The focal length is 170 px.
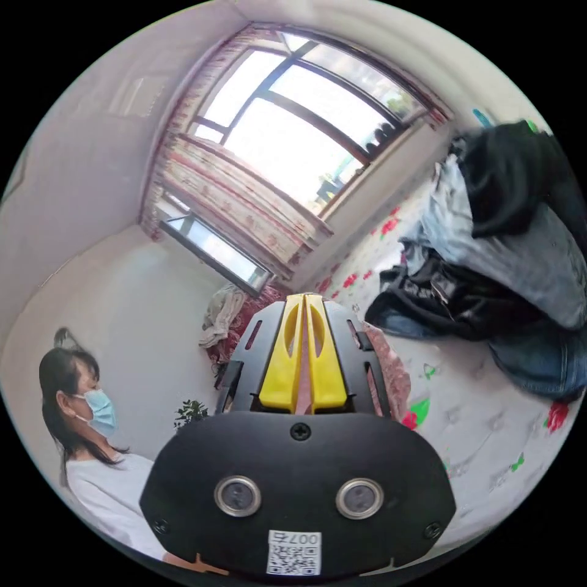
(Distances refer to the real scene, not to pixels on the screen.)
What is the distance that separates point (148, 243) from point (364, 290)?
8.264 feet

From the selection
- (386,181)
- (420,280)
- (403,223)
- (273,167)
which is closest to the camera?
(420,280)

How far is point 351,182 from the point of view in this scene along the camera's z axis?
133.2 cm

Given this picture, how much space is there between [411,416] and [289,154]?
2.025 m

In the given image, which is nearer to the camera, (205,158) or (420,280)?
(420,280)

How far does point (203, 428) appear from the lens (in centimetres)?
4.3

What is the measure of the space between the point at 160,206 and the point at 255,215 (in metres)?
1.424

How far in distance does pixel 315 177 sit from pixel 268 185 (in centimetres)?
49.9

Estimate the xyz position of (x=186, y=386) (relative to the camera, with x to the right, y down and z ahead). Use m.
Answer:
(-0.989, 0.782, 1.273)

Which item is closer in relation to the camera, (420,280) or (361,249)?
(420,280)

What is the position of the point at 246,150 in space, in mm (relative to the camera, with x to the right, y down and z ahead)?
(-498, -1523, 1324)

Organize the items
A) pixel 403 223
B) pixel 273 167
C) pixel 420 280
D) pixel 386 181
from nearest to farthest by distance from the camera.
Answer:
pixel 420 280, pixel 403 223, pixel 386 181, pixel 273 167

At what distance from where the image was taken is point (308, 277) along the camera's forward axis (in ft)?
5.979

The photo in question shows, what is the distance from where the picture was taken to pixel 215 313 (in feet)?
5.180

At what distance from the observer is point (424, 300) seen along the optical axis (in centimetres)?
41.1

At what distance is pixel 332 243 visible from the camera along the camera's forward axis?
1558 mm

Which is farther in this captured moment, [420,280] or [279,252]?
[279,252]

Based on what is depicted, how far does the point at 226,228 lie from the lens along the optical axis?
1.657 metres

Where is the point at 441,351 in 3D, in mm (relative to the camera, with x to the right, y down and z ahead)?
(403, 139, 361)

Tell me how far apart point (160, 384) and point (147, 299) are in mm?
879

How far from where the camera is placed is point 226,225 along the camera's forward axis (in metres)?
1.640

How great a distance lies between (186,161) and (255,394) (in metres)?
2.153

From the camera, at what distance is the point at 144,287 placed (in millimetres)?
1434
